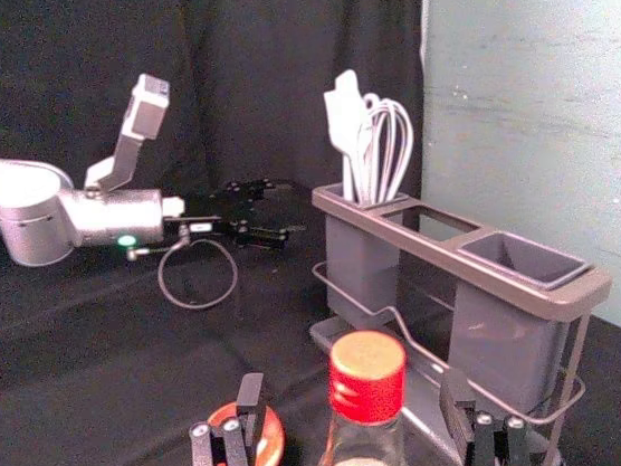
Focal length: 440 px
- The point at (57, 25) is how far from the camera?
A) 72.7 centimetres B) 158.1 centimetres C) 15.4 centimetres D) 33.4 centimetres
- A)
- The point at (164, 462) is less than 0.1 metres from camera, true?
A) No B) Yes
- A)
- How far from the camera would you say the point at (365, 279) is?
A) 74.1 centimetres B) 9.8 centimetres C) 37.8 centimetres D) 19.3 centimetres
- C)
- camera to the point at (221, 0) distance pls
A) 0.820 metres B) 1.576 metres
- A)
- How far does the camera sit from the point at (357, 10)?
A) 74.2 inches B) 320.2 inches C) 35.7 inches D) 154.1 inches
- C)
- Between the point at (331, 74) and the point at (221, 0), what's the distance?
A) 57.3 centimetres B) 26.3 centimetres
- B)
